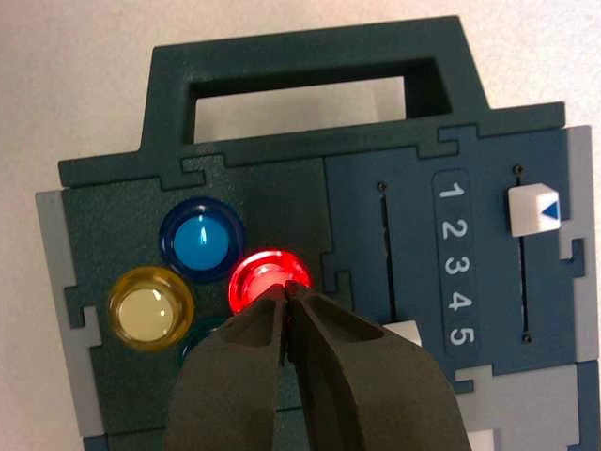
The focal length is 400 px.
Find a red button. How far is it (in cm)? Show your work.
Pixel: (257, 272)
Edge pixels: (228, 289), (302, 262)
Size in pixels = √((302 - 228)² + (289 - 262)²) = 79 px
Real size ≈ 3.1 cm
Distance from the camera = focal length · real size / size in pixels = 400 · 3.1 / 79 = 15.7 cm
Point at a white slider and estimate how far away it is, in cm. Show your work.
Pixel: (535, 209)
Edge pixels: (531, 184), (536, 233)
Size in pixels = √((536 - 531)² + (233 - 184)²) = 49 px
Real size ≈ 1.9 cm
Distance from the camera = focal length · real size / size in pixels = 400 · 1.9 / 49 = 15.5 cm
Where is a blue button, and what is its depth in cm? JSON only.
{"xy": [201, 240], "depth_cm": 14.7}
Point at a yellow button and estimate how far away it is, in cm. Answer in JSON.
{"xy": [150, 304], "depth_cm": 14.9}
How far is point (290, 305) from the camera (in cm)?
12.1
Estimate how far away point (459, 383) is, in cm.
16.9
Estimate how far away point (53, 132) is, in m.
0.233
